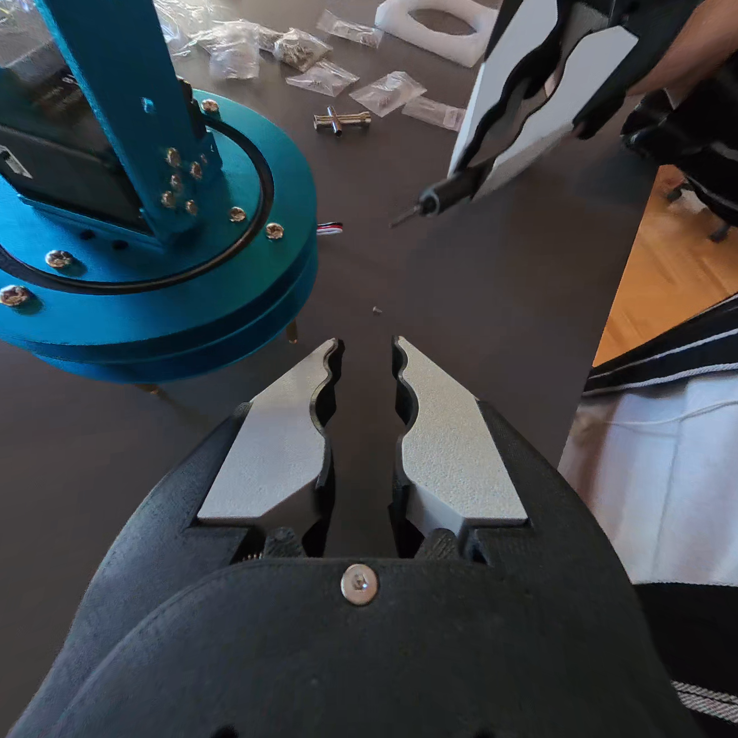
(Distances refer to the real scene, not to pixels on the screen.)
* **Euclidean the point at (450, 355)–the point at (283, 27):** 15 inches
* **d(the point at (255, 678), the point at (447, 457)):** 2 inches
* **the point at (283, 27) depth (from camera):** 12 inches
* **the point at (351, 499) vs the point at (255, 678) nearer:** the point at (255, 678)
